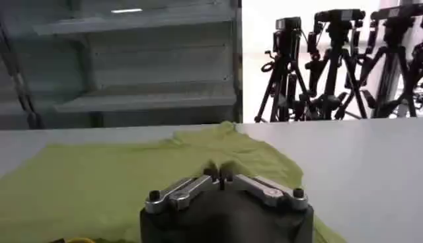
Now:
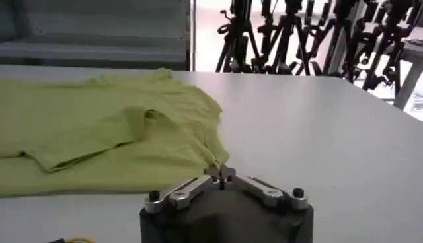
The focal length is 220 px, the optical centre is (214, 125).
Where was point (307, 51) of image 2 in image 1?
[357, 80]
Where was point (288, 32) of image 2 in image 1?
[336, 65]
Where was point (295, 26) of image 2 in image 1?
[342, 59]
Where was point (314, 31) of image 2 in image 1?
[361, 60]
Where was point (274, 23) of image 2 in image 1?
[321, 58]
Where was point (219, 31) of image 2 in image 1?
[263, 69]
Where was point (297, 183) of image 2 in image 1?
out of view
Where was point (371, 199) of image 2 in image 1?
out of view
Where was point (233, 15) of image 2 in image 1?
[276, 53]
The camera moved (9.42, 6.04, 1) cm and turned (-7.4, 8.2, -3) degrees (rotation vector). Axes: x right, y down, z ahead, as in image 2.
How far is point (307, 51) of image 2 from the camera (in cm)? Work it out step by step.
In image 1: (357, 80)
Lens distortion: small
Corrected for the turn = (357, 80) rotated by (7.4, -8.2, 3) degrees = (322, 61)
Parallax in x = 322 − 307 = 15 px
Pixels from centre = 322 − 214 = 108 px
Depth = (focal length × move right − pixels from centre × move ahead) / parallax = (220 × 9.42 − 108 × 1) / 15 = (2072.4 − 108) / 15 = 1964.4 / 15 = 131.0 cm
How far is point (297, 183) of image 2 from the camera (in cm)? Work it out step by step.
In image 1: out of view, so can't triangulate
Depth ≈ 23.0 cm
